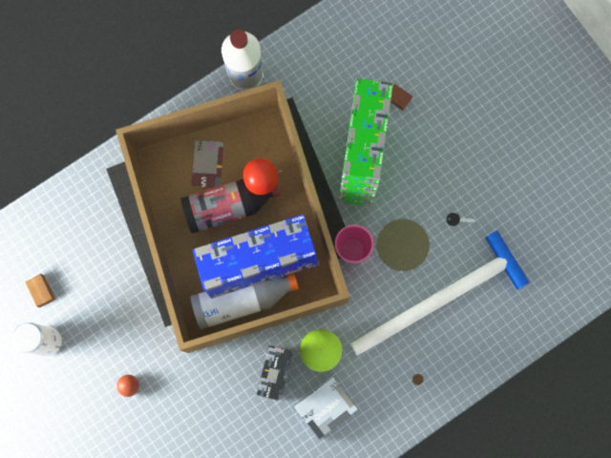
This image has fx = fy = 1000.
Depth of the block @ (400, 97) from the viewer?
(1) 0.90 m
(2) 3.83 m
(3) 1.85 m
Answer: (3)
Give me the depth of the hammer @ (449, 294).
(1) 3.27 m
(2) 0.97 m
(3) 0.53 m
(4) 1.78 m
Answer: (4)
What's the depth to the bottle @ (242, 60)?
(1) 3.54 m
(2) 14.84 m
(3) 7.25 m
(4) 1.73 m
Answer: (4)
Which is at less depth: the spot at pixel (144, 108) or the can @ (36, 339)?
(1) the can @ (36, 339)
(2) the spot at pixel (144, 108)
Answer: (1)
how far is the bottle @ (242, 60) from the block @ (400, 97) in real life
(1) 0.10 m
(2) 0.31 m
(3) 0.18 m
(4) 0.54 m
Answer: (2)
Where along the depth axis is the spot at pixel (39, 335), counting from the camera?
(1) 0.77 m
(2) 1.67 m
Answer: (2)
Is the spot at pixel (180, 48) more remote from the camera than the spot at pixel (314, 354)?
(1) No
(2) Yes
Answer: (2)
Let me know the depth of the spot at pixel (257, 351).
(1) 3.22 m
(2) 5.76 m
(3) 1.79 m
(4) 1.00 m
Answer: (3)
